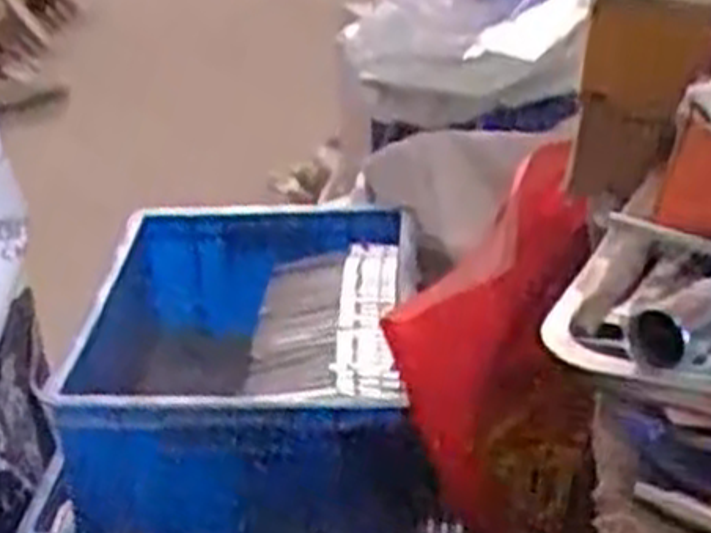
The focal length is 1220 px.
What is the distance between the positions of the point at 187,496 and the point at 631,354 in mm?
508

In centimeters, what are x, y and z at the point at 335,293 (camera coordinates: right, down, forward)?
(-1.9, 2.6, 116.4)

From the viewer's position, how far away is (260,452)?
0.954 metres

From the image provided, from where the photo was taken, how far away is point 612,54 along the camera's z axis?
2.671 feet

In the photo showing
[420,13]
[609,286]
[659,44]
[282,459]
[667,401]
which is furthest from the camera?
[420,13]

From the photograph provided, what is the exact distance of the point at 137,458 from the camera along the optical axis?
38.02 inches

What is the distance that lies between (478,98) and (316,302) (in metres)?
0.423

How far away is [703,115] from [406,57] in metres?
1.061

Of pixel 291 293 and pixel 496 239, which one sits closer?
pixel 496 239

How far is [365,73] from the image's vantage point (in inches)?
57.84

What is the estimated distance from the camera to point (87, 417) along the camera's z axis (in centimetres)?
95.8

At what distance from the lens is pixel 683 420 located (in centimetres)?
57.9

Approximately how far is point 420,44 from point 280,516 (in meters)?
0.807

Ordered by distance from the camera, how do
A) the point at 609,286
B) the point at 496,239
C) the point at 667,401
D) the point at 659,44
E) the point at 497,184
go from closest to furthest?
the point at 667,401 → the point at 609,286 → the point at 659,44 → the point at 496,239 → the point at 497,184

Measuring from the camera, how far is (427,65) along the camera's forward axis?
5.230ft

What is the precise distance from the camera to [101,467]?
98.2 centimetres

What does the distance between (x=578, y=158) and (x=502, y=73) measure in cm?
40.1

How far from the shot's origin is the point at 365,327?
1.075m

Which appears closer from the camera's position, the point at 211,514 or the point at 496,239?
the point at 496,239

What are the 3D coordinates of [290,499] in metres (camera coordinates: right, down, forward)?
(-0.052, 0.184, 0.961)

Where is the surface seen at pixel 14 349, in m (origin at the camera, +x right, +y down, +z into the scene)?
(-0.367, 0.090, 1.297)

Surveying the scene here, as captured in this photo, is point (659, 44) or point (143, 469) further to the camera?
point (143, 469)

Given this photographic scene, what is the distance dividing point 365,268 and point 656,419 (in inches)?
24.26
